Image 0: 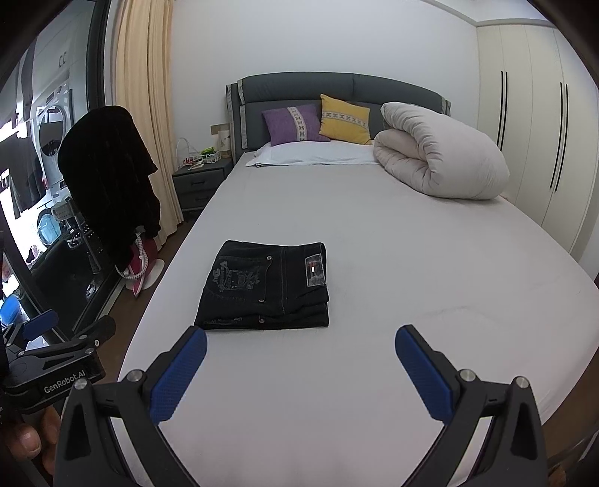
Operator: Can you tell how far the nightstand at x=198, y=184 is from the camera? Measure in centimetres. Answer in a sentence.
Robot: The depth is 175.1 cm.
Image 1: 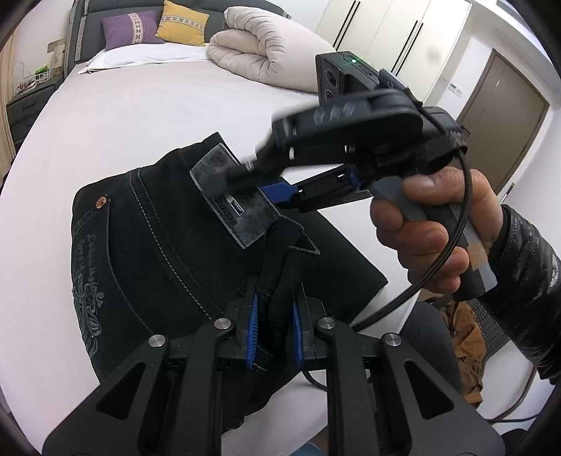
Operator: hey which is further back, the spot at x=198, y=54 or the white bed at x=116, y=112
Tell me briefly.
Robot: the spot at x=198, y=54
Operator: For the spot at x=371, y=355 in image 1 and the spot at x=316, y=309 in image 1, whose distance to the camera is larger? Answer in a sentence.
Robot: The spot at x=316, y=309 in image 1 is the farther one.
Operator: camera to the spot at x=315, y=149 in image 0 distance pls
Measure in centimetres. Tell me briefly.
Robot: About 148.0 cm.
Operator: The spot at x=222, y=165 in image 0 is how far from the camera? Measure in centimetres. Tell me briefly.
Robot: Around 176.1 cm.
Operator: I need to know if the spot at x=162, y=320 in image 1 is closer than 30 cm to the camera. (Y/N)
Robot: Y.
